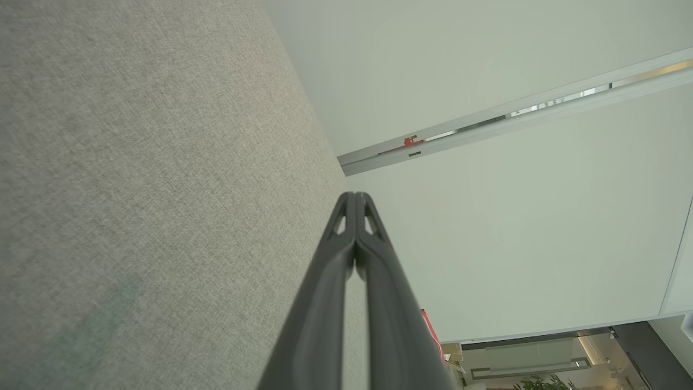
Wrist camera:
| distance from point column 108, row 181 to point column 217, row 375 (centimetres) | 13.1 |
| point column 469, row 274 distance from lens (centimetres) | 96.1 |
| point column 469, row 274 to point column 135, row 106 dist (centimetres) | 106.4 |
| farther one between point column 72, row 296 and point column 148, row 235 | point column 148, row 235 |
